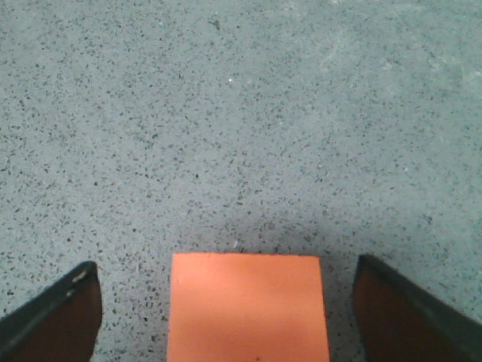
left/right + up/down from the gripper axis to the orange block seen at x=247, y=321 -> To line the gripper up with the orange block seen at x=247, y=321 in its own frame, it should move 0.5 centimeters right and 2.9 centimeters down.
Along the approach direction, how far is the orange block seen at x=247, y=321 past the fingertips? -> The approach-axis offset between the TCP and the orange block seen at x=247, y=321 is 2.0 centimeters.
